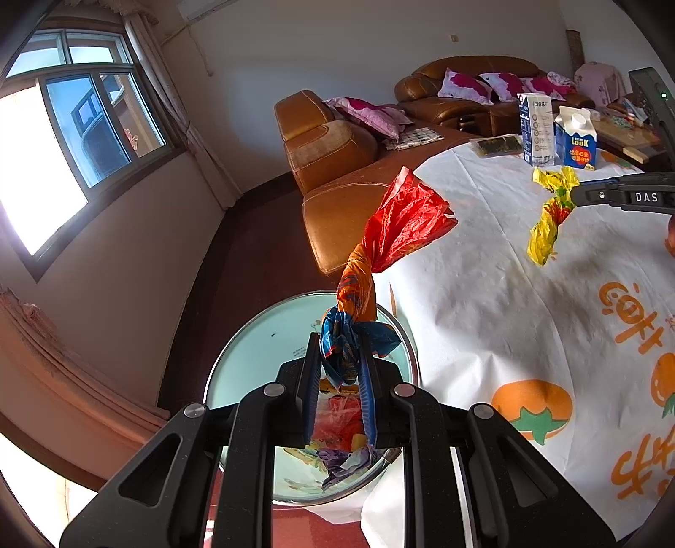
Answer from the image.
| the pale green enamel basin at (261, 350) ↔ the point at (235, 250) distance | 1.8 m |
| the pale green enamel basin at (261, 350) depth | 0.3 m |
| closest to lens, the point at (394, 103) or the point at (493, 169) | the point at (493, 169) |
| the point at (291, 278) observed depth | 1.4 m |
| depth to the point at (235, 250) | 2.0 m |
| the point at (179, 381)-the point at (292, 222) closer to camera | the point at (179, 381) |
| viewer distance to the point at (402, 146) | 1.2 m |
| d(the point at (179, 381), the point at (292, 222)) | 1.4 m |
